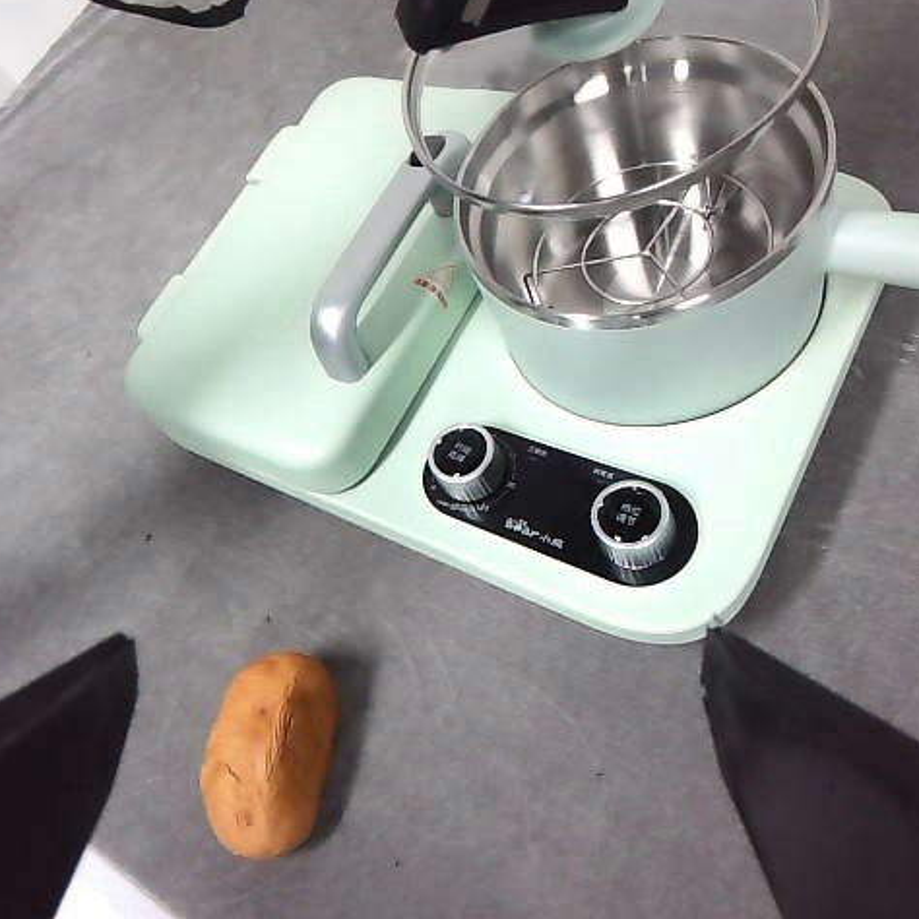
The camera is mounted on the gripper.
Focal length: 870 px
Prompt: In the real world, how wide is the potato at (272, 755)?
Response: roughly 5.9 cm

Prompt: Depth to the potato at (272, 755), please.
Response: roughly 39.8 cm

